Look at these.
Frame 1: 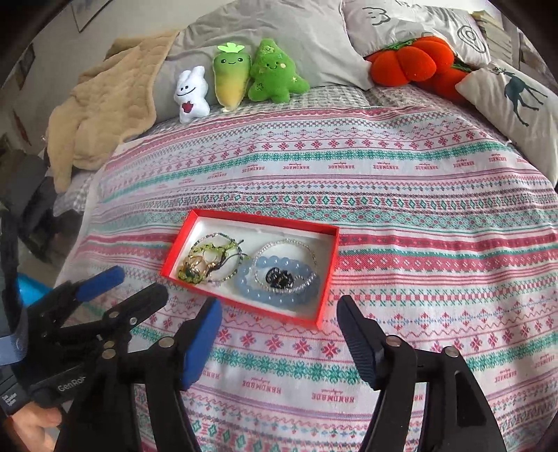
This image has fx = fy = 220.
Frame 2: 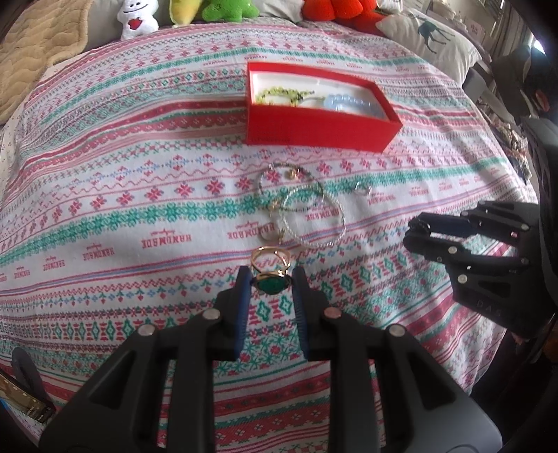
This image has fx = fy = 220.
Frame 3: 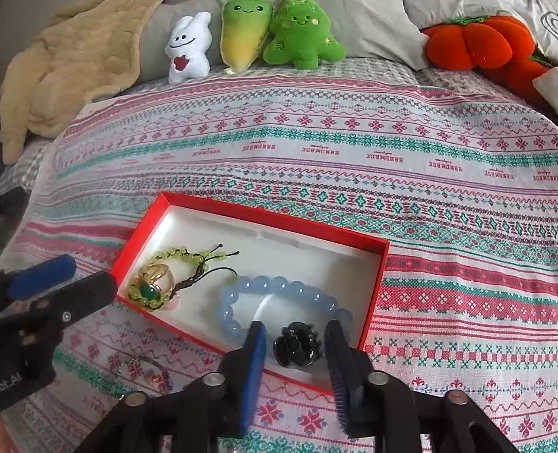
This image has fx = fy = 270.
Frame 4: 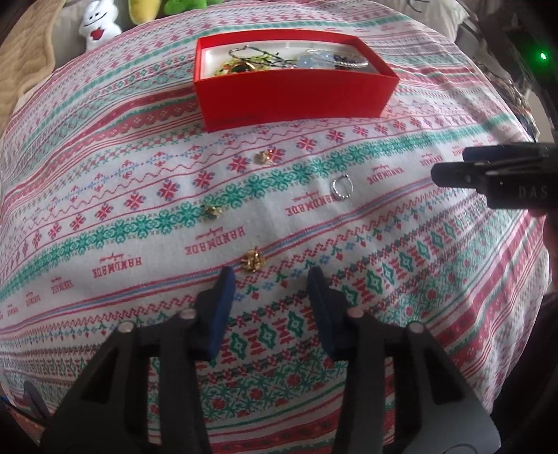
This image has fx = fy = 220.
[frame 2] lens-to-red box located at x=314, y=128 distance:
0.208 m
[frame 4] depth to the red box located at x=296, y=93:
0.152 m
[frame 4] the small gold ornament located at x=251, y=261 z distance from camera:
0.130 m
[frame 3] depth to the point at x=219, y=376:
0.073 m
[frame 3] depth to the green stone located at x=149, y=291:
0.161 m
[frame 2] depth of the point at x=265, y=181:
0.203 m
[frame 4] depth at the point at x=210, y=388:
0.091 m
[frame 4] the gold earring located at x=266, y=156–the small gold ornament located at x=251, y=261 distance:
0.080 m
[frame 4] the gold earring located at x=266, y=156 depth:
0.160 m
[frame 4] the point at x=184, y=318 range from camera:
0.073 m
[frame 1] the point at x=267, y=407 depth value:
0.166 m
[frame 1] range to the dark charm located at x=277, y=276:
0.195 m
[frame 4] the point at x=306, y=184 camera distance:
0.154 m
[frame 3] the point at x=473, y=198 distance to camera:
0.227 m
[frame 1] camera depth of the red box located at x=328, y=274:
0.178 m
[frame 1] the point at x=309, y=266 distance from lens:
0.202 m
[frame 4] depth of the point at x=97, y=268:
0.109 m
